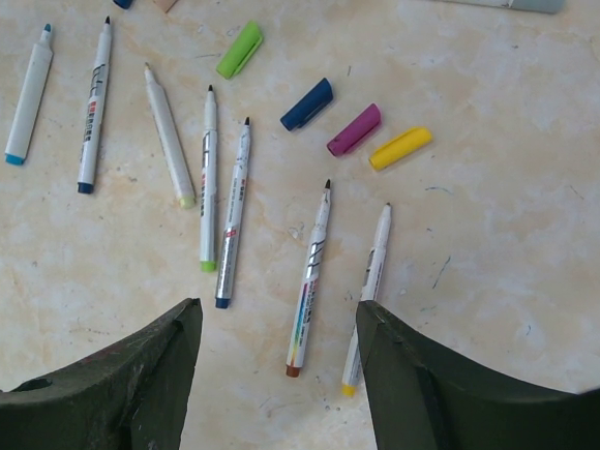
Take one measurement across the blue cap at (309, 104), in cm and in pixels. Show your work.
Actual size: about 4.1 cm
Endpoints: (285, 127), (330, 86)
Size in pixels = sqrt((330 - 285)^2 + (127 - 86)^2) = 61 px
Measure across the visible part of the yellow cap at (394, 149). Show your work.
Actual size: about 4.3 cm
Endpoints: (370, 163), (429, 130)
Size in pixels = sqrt((429 - 370)^2 + (163 - 130)^2) = 68 px
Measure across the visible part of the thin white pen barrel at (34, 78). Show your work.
Actual size: about 9.8 cm
Endpoints: (15, 155), (47, 32)
Size in pixels = sqrt((47 - 15)^2 + (155 - 32)^2) = 127 px
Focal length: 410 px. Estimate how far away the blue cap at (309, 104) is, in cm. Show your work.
Depth = focal length * actual size / size in pixels = 410 * 4.1 / 61 = 27.6 cm
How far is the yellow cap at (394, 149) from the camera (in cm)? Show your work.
Depth = focal length * actual size / size in pixels = 410 * 4.3 / 68 = 25.9 cm
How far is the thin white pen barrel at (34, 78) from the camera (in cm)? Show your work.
Depth = focal length * actual size / size in pixels = 410 * 9.8 / 127 = 31.6 cm
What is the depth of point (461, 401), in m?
0.065
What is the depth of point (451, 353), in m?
0.095
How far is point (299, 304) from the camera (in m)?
0.273
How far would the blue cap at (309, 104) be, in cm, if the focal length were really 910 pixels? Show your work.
Depth = focal length * actual size / size in pixels = 910 * 4.1 / 61 = 61.2 cm
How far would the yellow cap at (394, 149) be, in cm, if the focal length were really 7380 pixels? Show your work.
Depth = focal length * actual size / size in pixels = 7380 * 4.3 / 68 = 466.7 cm
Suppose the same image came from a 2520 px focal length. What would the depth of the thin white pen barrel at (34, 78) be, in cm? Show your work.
Depth = focal length * actual size / size in pixels = 2520 * 9.8 / 127 = 194.5 cm
